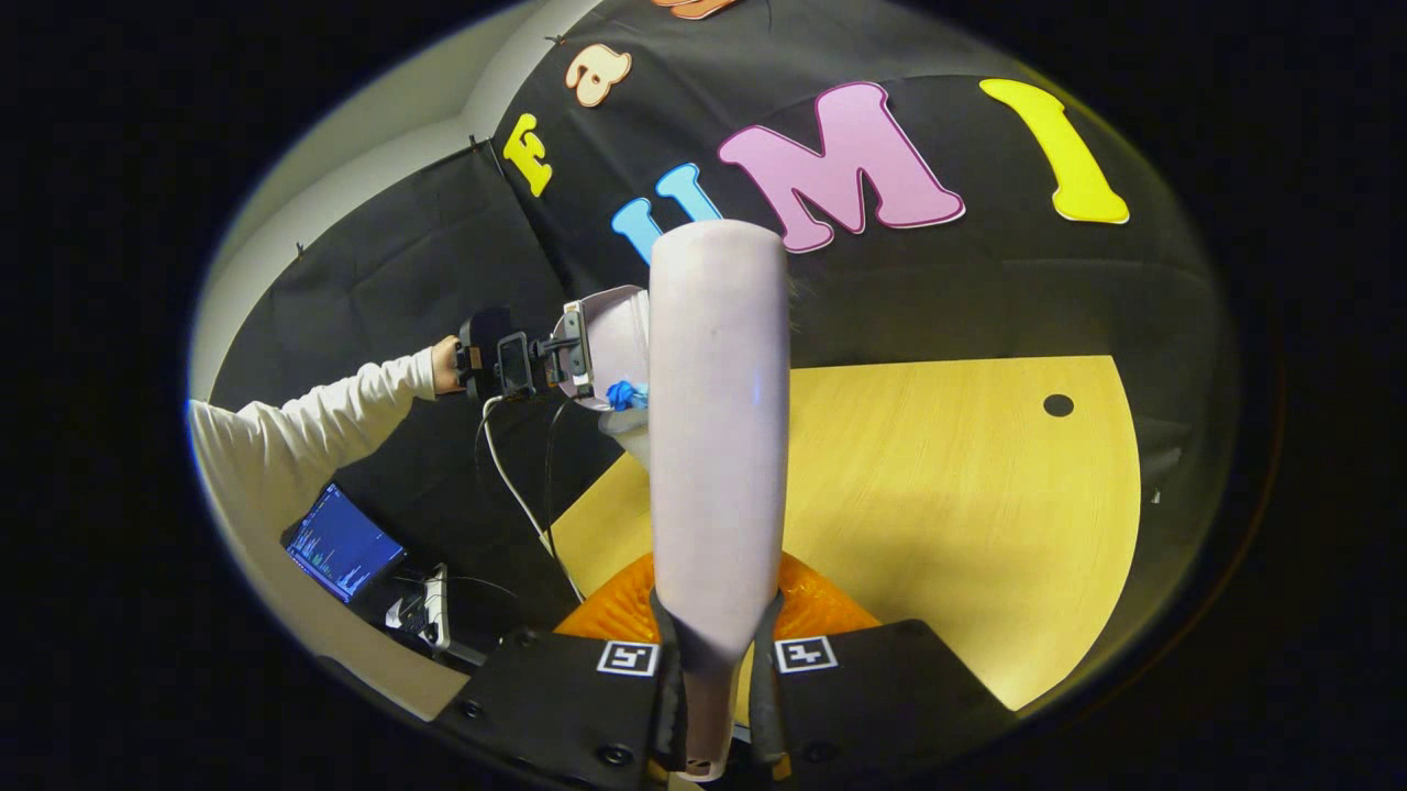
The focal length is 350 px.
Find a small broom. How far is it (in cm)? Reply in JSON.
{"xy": [717, 429], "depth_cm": 8.3}
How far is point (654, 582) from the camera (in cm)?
10.2
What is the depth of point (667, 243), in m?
0.09
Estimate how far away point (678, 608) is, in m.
0.09
